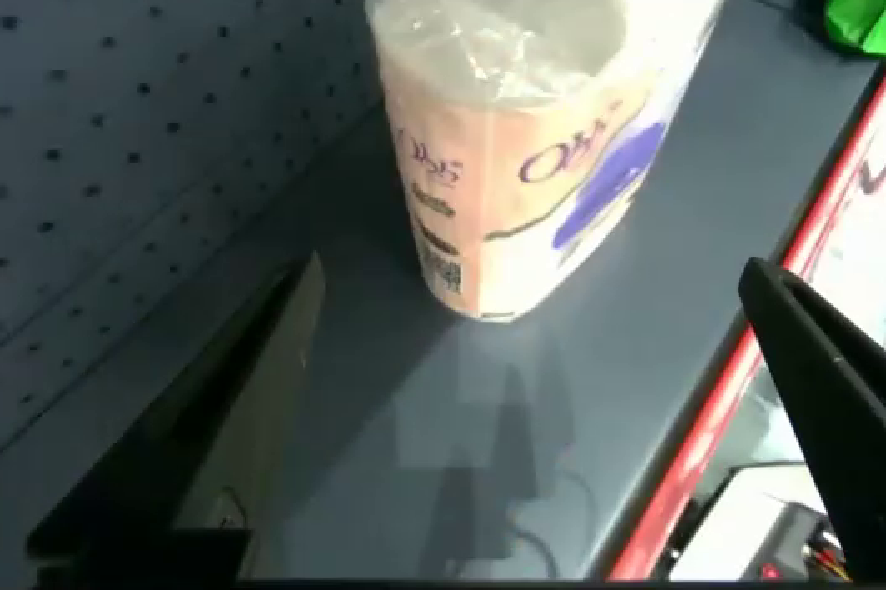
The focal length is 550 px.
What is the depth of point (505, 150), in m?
0.169
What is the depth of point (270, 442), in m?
0.098
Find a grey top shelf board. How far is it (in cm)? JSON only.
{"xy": [483, 429], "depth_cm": 29.7}
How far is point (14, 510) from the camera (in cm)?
29.0
